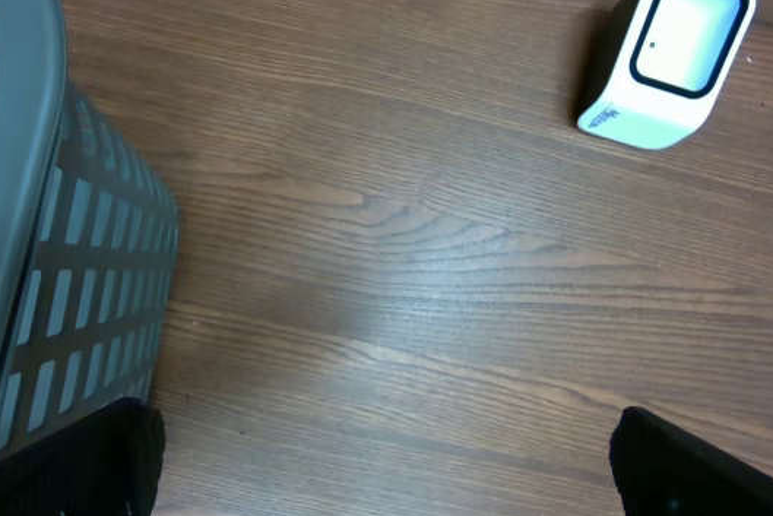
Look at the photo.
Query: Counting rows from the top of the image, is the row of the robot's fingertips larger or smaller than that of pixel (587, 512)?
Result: The row number is smaller for the robot's fingertips.
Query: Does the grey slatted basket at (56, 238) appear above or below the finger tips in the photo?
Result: The grey slatted basket at (56, 238) appears above the finger tips in the photo.
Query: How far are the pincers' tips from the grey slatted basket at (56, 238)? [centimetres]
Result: I estimate 14.8 cm.
